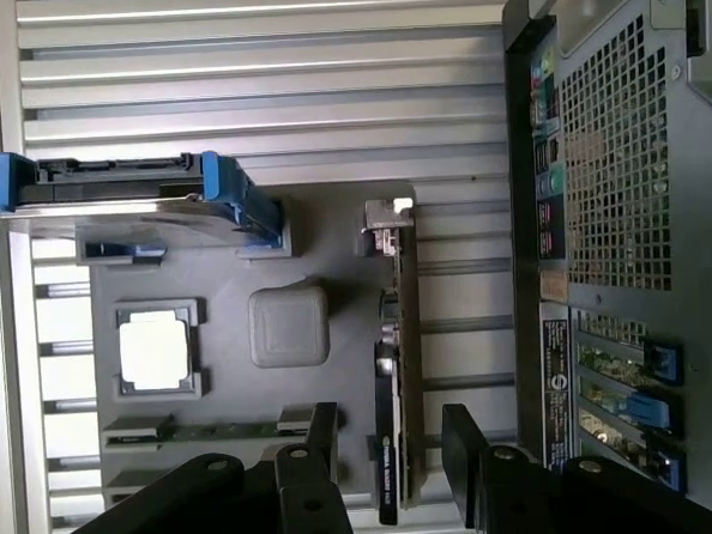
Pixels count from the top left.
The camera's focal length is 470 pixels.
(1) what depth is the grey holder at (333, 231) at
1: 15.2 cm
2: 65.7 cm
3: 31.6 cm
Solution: 3
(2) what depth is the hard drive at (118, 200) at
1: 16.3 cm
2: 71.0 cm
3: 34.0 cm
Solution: 1
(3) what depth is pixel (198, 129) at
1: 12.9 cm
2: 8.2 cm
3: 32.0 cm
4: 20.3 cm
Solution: 3
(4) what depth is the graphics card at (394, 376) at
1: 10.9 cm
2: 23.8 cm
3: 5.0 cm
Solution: 2
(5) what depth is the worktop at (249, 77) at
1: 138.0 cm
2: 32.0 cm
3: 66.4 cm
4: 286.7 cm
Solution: 2
